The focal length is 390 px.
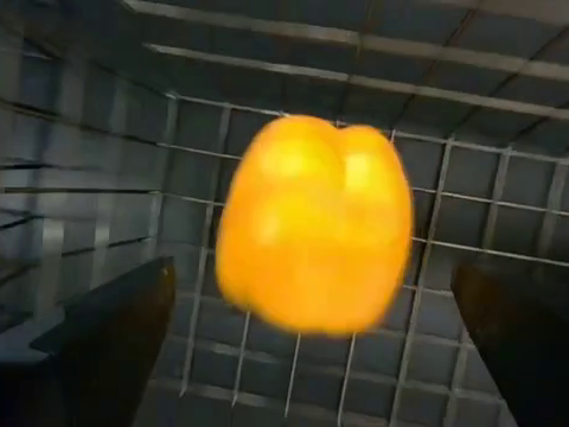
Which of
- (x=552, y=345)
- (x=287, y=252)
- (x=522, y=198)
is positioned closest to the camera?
(x=552, y=345)

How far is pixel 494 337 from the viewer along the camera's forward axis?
8.9 centimetres

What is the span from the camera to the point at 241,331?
22.1 cm

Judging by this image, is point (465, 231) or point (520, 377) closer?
point (520, 377)

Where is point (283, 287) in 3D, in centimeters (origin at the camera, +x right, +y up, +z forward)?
(0.0, -2.7, 13.9)

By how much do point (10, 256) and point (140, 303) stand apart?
0.640 ft

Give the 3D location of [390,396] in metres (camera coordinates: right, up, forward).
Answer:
(0.060, -0.104, 0.217)

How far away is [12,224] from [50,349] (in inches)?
8.11

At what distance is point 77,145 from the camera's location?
0.722ft

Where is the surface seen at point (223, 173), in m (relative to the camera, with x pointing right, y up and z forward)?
(-0.034, 0.022, 0.214)

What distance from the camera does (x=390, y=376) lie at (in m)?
0.216

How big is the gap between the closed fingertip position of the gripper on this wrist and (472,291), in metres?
0.038

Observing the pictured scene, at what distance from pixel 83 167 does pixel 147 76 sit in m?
0.064

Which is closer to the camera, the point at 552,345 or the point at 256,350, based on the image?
the point at 552,345

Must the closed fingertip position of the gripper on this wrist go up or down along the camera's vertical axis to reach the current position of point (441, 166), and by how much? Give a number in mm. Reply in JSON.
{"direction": "up", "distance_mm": 44}

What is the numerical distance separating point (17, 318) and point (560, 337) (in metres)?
0.270

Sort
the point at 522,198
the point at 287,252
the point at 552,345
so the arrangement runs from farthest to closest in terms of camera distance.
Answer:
the point at 522,198 > the point at 287,252 > the point at 552,345

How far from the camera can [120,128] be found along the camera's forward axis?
21.7 cm

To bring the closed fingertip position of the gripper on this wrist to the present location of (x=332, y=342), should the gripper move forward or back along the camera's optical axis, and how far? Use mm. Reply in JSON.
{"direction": "forward", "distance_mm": 107}

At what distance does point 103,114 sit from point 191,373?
15.7 centimetres

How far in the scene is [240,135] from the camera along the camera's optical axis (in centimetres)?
21.1

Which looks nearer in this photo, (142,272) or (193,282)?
(142,272)

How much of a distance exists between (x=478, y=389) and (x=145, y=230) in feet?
0.684

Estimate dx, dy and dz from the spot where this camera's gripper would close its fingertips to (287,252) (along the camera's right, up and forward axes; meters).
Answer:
(-0.011, 0.005, 0.028)

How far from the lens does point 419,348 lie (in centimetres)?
21.4

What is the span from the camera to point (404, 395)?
0.217 metres

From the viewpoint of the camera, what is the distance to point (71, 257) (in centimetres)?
22.5
